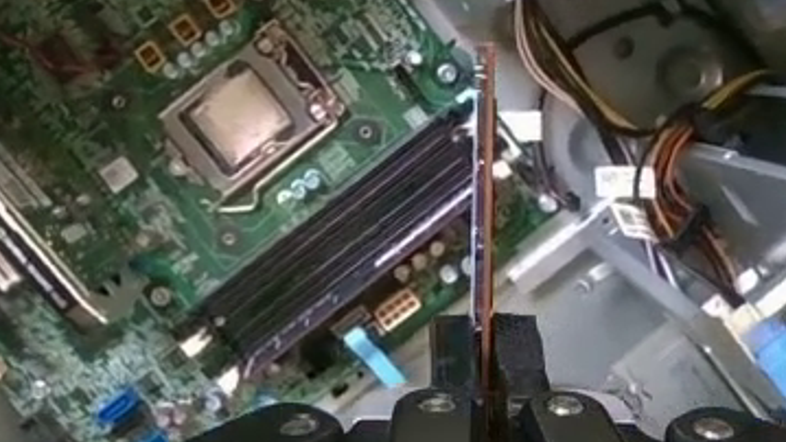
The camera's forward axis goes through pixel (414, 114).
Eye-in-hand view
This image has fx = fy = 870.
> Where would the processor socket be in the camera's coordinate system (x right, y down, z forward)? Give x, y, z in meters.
(-0.066, -0.002, 0.369)
